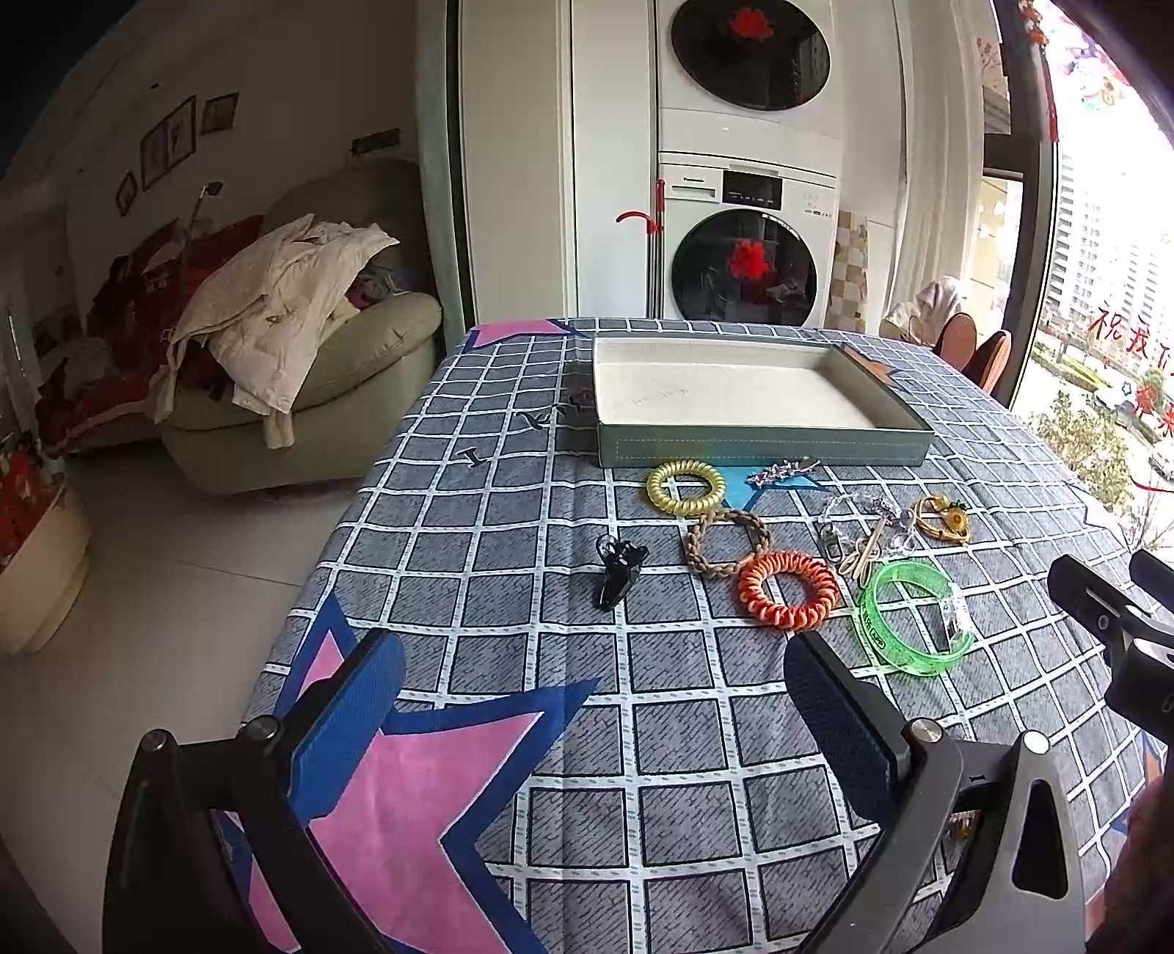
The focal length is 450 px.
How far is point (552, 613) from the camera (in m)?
0.223
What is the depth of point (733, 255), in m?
1.230
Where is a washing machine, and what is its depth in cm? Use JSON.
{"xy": [748, 236], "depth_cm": 118.6}
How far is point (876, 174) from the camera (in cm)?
107.4
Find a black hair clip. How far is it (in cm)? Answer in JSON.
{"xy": [621, 558], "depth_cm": 22.6}
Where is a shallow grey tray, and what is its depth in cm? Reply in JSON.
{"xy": [715, 398], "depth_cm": 40.5}
